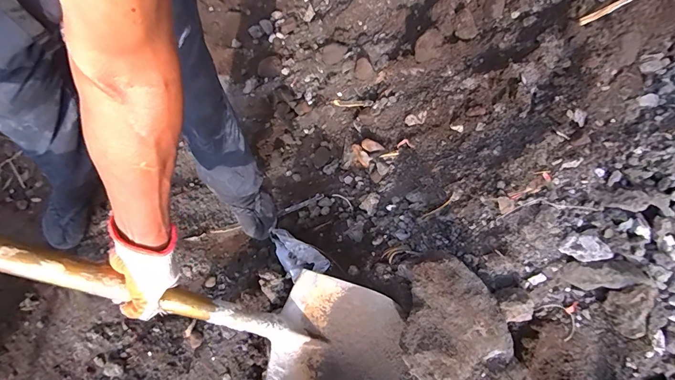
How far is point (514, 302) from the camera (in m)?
0.610
